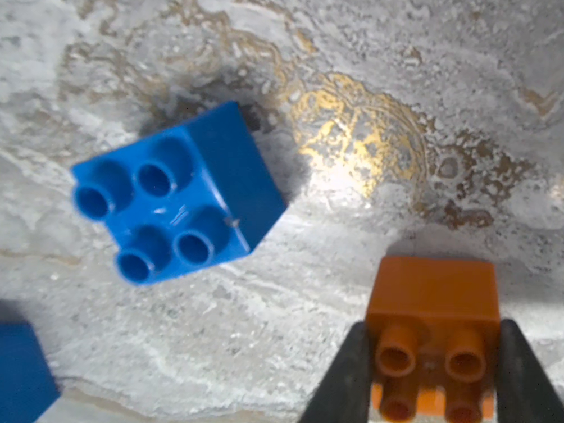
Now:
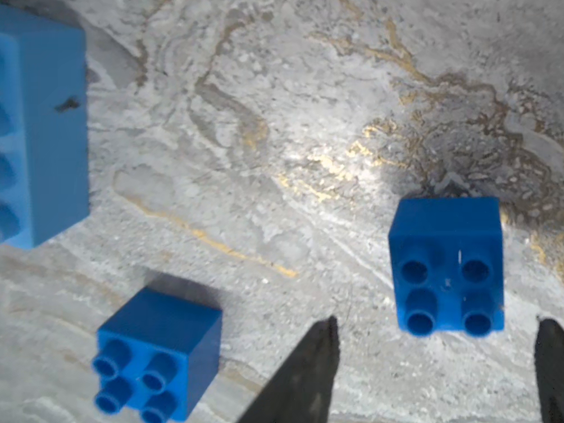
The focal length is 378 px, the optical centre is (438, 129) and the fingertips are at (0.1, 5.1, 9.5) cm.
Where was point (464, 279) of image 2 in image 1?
[147, 195]
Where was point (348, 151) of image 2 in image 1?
[58, 96]
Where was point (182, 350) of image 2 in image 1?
out of view
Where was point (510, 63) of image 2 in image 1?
out of view
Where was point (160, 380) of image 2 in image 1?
out of view
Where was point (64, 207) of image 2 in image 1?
out of view
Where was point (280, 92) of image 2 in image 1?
out of view
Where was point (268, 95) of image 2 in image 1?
out of view
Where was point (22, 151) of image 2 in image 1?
out of view
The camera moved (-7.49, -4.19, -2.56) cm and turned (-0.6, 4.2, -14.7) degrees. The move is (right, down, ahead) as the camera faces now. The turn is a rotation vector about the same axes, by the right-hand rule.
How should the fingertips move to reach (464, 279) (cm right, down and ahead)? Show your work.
Same point in image 1: (147, 195)
Lens distortion: small
With the camera's turn undone = (147, 195) rotated by (0.6, -4.2, 14.7) degrees = (93, 111)
Parallax in x = 93 - 464 = -371 px
Pixels from centre = 93 - 438 = -345 px
Depth = (focal length * move right - pixels from centre * move ahead) / parallax = (378 * (-7.49) - (-345) * (-2.56)) / (-371) = (-2831.22 - 883.2) / (-371) = -3714.42 / (-371) = 10.0 cm
Right of the camera ~ 0.7 cm
Down from the camera ~ 3.7 cm
Offset = (right, down, depth) - fingertips = (0.7, 3.7, 10.0) - (0.1, 5.1, 9.5) = (0.6, -1.4, 0.5) cm
Between the fingers? maybe
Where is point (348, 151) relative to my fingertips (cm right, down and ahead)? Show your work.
Same point in image 1: (58, 96)
Lens distortion: small
With the camera's turn undone = (58, 96) rotated by (0.6, -4.2, 14.7) degrees = (21, -18)
Parallax in x = 21 - 348 = -327 px
Pixels from centre = 21 - 438 = -417 px
Depth = (focal length * move right - pixels from centre * move ahead) / parallax = (378 * (-7.49) - (-417) * (-2.56)) / (-327) = (-2831.22 - 1067.52) / (-327) = -3898.74 / (-327) = 11.9 cm
Right of the camera = (x - centre x) * depth / focal length = (348 - 438) * 11.9 / 378 = -2.8 cm
Down from the camera = (y - centre y) * depth / focal length = (151 - 129) * 11.9 / 378 = 0.7 cm
Offset = (right, down, depth) - fingertips = (-2.8, 0.7, 11.9) - (0.1, 5.1, 9.5) = (-2.9, -4.4, 2.4) cm
Between the fingers? no
